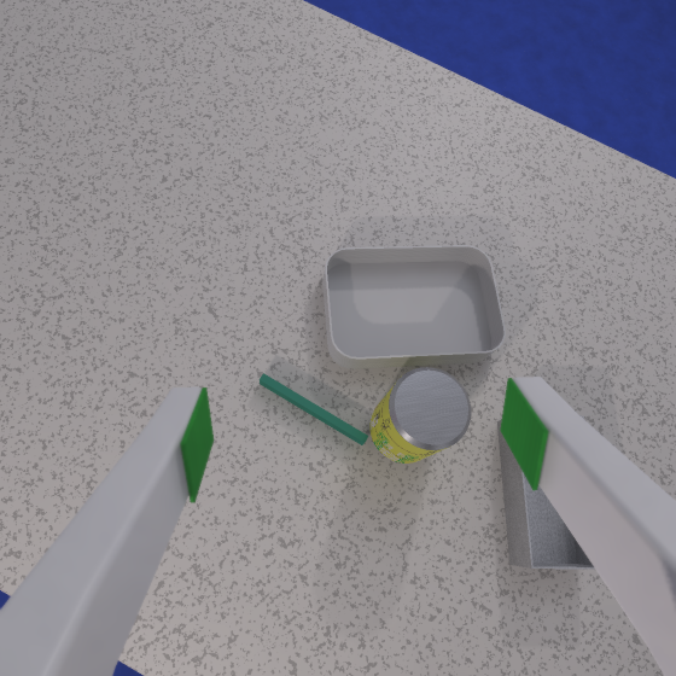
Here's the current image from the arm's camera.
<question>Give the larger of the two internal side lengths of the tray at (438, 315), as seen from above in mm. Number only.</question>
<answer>189</answer>
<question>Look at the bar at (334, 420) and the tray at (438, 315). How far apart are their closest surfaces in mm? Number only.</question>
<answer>55</answer>
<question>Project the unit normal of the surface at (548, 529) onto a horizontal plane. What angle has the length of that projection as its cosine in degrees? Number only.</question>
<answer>90</answer>
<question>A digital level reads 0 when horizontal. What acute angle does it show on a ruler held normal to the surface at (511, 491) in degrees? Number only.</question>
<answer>0</answer>
